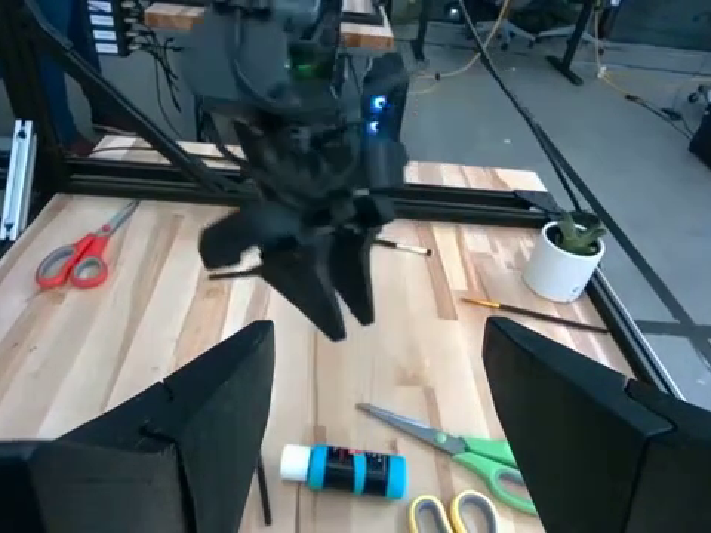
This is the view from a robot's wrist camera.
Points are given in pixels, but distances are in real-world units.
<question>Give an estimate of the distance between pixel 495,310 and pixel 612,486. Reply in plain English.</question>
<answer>The segment joining pixel 495,310 and pixel 612,486 has a length of 53.1 centimetres.</answer>
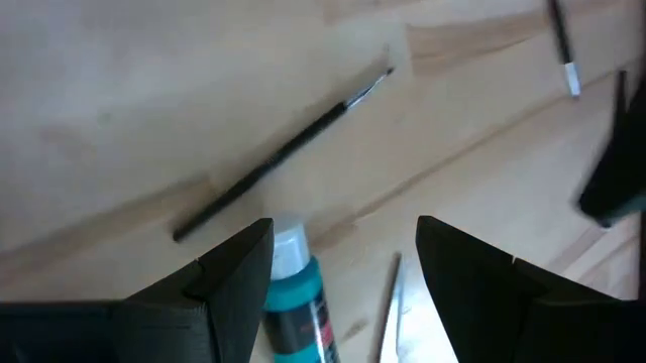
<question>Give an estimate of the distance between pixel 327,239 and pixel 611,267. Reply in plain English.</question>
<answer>The segment joining pixel 327,239 and pixel 611,267 has a length of 37.8 centimetres.</answer>
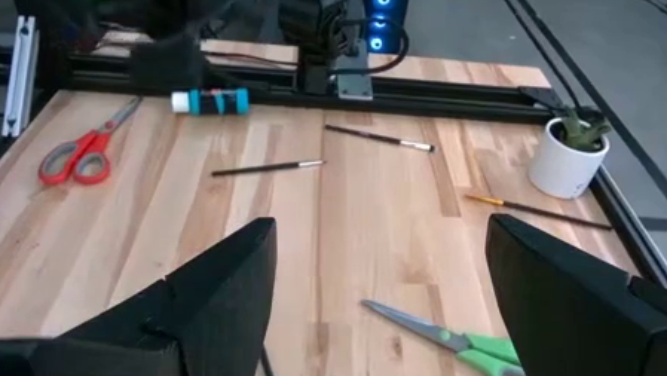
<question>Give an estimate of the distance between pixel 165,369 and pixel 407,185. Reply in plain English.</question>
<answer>The segment joining pixel 165,369 and pixel 407,185 has a length of 54.4 centimetres.</answer>
